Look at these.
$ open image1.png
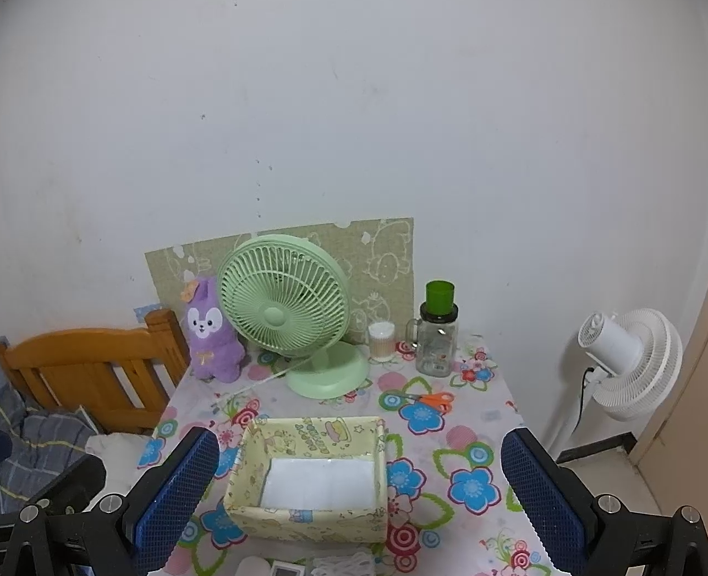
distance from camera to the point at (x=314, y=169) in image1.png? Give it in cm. I'd estimate 61.4 centimeters.
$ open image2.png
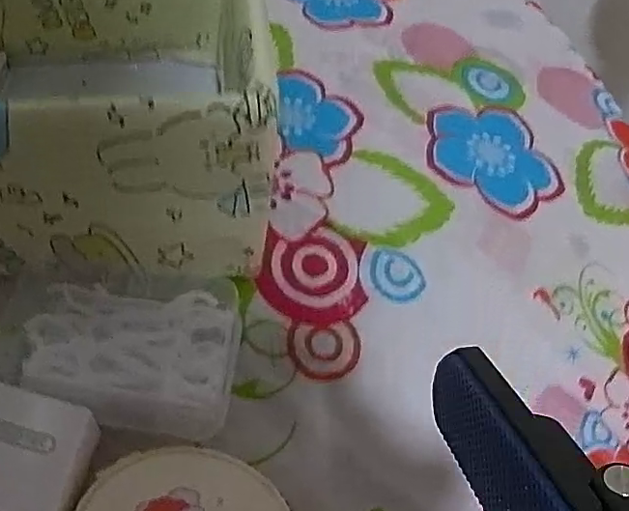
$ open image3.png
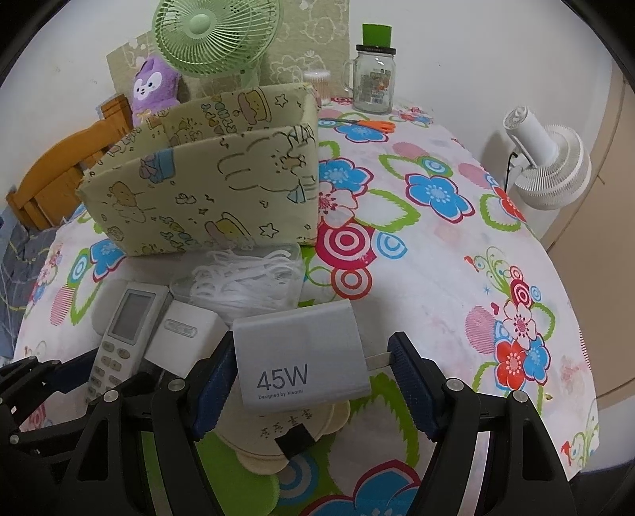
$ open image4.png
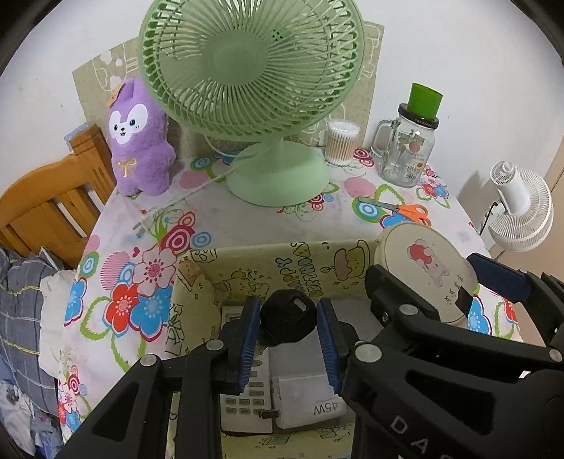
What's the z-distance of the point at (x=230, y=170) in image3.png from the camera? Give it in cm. Its depth is about 12.8 centimeters.
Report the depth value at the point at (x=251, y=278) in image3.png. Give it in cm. Roughly 15.8 centimeters from the viewpoint.
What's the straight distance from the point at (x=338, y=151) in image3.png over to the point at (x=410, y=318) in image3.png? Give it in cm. Roughly 22.8 centimeters in a straight line.
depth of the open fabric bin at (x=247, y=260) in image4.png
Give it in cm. The camera is 15.8 centimeters from the open fabric bin at (x=247, y=260) in image4.png.
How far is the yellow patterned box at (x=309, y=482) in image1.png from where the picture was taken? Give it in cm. I'd say 43.9 centimeters.
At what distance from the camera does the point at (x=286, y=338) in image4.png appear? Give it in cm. 10.9 centimeters or so.
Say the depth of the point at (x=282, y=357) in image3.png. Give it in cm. Depth: 9.6 centimeters.
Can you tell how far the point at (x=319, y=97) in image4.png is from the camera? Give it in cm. 17.9 centimeters, roughly.
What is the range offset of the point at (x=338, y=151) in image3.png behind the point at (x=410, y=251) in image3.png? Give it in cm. I'd say 9.8 centimeters.
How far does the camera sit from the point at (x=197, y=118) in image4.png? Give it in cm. It's roughly 19.7 centimeters from the lens.
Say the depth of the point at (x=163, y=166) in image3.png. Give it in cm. The point at (x=163, y=166) in image3.png sits about 11.7 centimeters away.
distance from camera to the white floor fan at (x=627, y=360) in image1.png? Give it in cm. It's about 57.6 centimeters away.
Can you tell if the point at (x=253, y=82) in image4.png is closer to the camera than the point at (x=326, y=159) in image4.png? Yes.
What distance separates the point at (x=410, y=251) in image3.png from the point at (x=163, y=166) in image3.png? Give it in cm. roughly 18.8 centimeters
